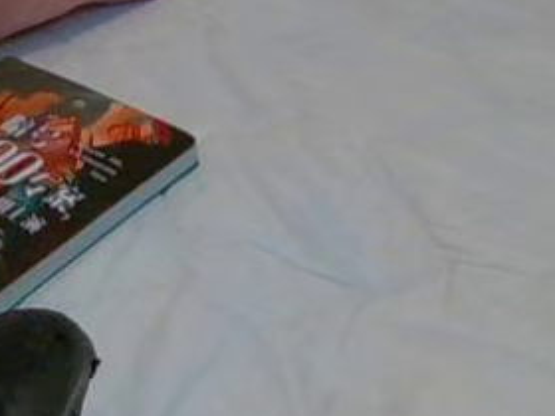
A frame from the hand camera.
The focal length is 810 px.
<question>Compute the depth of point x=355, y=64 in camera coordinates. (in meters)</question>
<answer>Approx. 0.479 metres.</answer>
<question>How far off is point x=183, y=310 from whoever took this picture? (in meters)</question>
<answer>Approx. 0.325 metres.</answer>
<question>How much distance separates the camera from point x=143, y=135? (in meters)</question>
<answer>Approx. 0.395 metres.</answer>
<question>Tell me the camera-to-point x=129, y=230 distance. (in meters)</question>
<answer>Approx. 0.362 metres.</answer>
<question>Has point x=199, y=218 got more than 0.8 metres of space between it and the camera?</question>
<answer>No.</answer>
